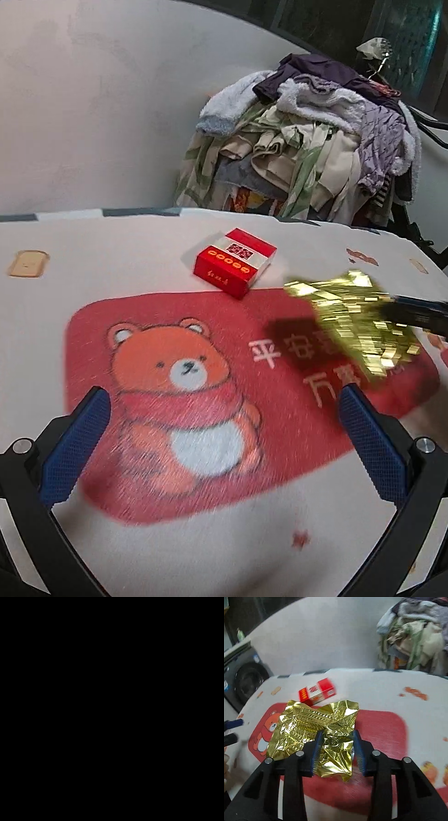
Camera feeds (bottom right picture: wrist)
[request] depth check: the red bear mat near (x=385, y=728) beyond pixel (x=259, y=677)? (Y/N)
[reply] N
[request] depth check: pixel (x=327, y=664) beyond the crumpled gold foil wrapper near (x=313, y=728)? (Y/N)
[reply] Y
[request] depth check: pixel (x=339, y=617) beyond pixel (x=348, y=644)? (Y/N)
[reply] N
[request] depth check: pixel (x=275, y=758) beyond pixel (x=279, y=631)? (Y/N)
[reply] N
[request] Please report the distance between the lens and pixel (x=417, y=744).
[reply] roughly 0.125 meters
